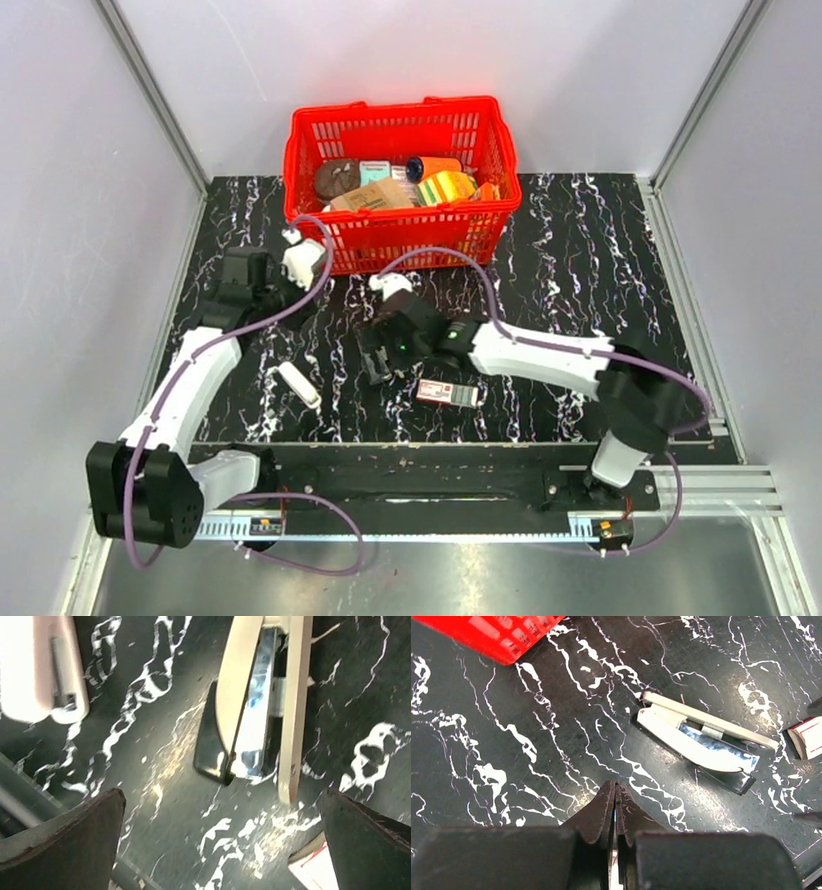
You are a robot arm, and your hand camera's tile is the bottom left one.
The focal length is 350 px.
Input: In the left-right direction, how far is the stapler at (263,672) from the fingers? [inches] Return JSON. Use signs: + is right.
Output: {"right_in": 1.0}
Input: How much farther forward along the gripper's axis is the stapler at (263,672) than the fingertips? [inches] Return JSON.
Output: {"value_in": 3.6}
